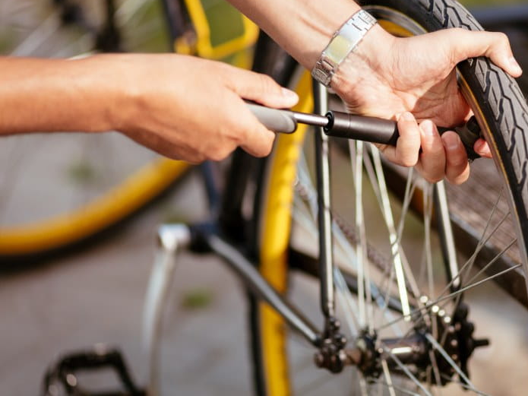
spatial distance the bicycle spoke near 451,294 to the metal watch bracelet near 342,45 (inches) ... 7.8
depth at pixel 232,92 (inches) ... 34.6
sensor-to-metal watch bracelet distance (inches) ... 36.9
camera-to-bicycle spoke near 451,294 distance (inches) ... 37.1
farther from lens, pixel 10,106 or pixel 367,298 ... pixel 367,298
